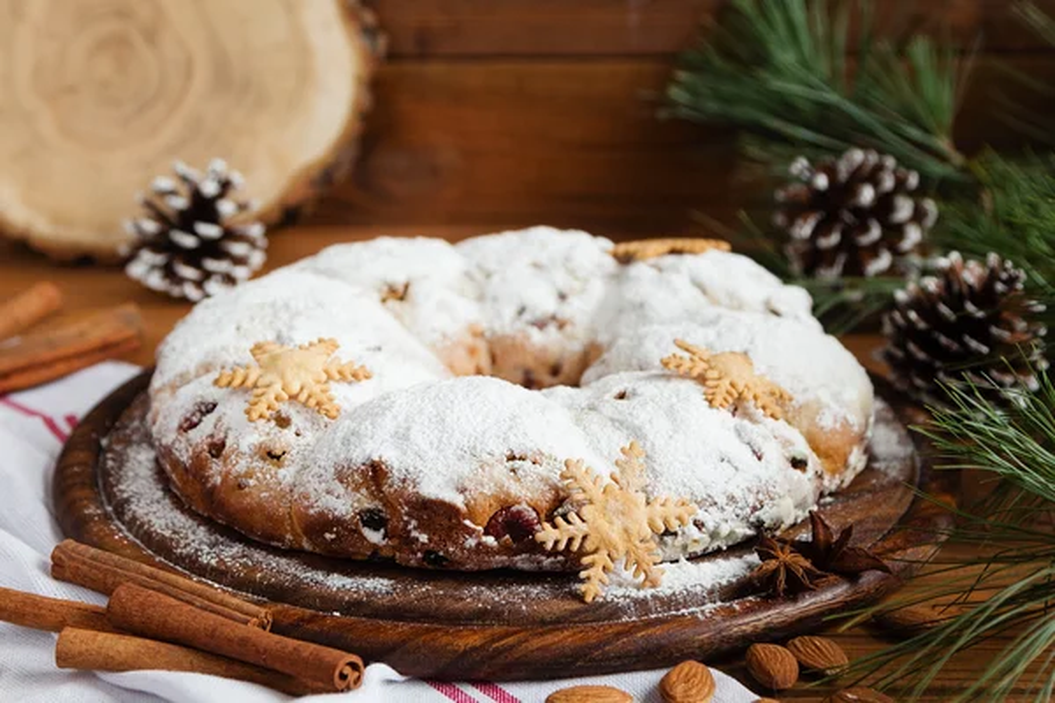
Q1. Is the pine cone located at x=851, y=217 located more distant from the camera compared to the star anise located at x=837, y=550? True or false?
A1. True.

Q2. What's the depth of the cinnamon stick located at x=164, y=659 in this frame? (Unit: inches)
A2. The distance between the lens and the cinnamon stick located at x=164, y=659 is 20.5 inches.

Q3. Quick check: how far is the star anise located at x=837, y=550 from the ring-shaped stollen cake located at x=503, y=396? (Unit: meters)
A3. The distance separating the star anise located at x=837, y=550 and the ring-shaped stollen cake located at x=503, y=396 is roughly 0.109 meters.

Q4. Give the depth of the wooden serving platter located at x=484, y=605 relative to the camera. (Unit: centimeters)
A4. Seen from the camera, the wooden serving platter located at x=484, y=605 lies at a depth of 53.0 centimeters.

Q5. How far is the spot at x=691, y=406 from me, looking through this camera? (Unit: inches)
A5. From the lens, the spot at x=691, y=406 is about 22.4 inches away.

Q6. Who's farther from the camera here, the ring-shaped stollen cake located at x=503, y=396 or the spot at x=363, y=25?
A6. Between the ring-shaped stollen cake located at x=503, y=396 and the spot at x=363, y=25, the one lying at greater depth is the spot at x=363, y=25.

